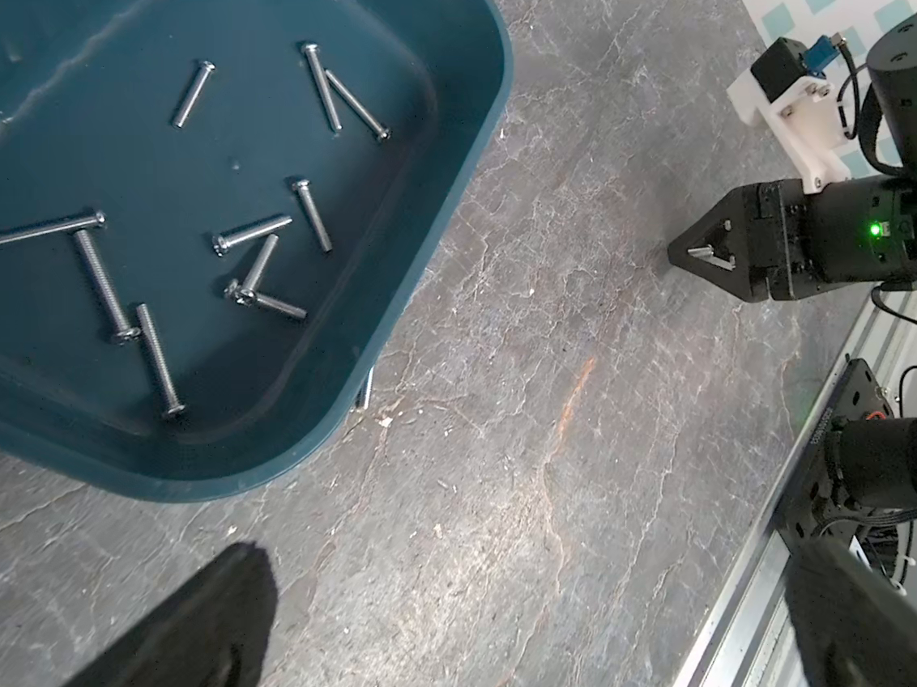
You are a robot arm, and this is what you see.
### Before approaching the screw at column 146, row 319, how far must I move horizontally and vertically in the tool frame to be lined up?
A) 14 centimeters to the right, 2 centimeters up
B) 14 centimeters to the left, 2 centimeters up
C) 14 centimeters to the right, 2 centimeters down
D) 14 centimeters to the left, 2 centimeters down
D

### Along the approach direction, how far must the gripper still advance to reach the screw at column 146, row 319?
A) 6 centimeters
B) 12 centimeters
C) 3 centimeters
B

